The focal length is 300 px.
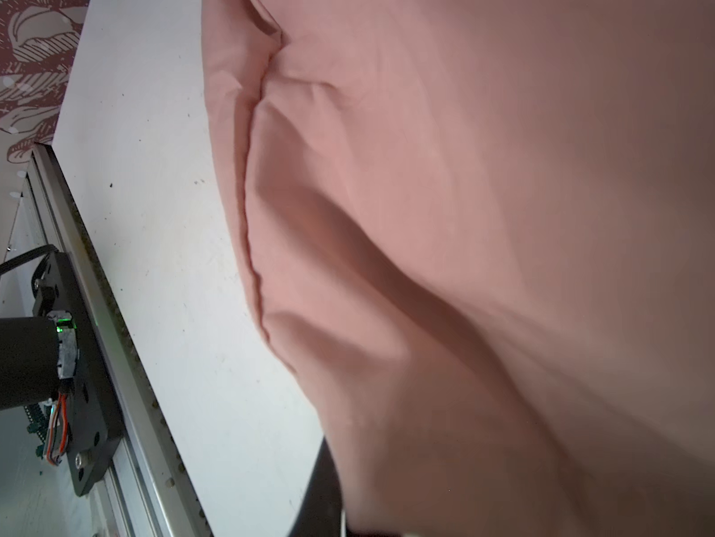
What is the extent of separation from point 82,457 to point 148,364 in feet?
0.27

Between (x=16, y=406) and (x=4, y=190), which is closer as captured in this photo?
(x=16, y=406)

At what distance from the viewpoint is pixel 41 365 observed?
0.21 meters

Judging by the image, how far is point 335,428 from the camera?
0.09m

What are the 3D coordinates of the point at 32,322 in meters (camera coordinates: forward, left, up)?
(0.221, 0.251, -0.039)

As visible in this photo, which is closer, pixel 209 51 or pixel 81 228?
pixel 209 51

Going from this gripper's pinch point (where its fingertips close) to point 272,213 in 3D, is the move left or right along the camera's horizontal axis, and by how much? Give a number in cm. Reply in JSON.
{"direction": "left", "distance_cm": 2.7}

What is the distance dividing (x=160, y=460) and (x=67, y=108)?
1.206ft

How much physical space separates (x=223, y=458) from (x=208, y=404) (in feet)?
0.08

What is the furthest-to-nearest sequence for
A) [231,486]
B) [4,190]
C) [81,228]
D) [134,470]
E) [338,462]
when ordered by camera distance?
[4,190]
[81,228]
[134,470]
[231,486]
[338,462]

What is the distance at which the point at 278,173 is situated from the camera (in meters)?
0.12

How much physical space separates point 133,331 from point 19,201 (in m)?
0.39

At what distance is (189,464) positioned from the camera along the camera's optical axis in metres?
0.16

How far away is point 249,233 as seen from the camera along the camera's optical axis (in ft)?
0.41

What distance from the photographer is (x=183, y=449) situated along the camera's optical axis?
164 mm

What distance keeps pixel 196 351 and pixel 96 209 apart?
0.19m

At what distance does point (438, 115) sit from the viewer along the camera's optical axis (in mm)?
86

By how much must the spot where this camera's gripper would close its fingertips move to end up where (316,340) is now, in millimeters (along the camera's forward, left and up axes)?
(11, 9, 25)

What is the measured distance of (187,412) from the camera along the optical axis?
0.538 feet

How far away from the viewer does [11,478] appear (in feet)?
1.04

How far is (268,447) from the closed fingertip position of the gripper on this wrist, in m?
0.05

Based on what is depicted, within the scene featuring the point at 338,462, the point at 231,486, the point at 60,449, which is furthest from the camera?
the point at 60,449

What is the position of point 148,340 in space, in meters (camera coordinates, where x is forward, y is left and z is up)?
(0.192, 0.138, -0.044)

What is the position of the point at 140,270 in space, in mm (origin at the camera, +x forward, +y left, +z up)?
(202, 151, -1)

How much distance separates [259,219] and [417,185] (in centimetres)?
6.2

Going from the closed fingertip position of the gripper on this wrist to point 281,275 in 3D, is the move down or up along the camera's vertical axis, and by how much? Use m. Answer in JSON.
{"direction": "up", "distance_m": 0.046}

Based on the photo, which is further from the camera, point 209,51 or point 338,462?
point 209,51
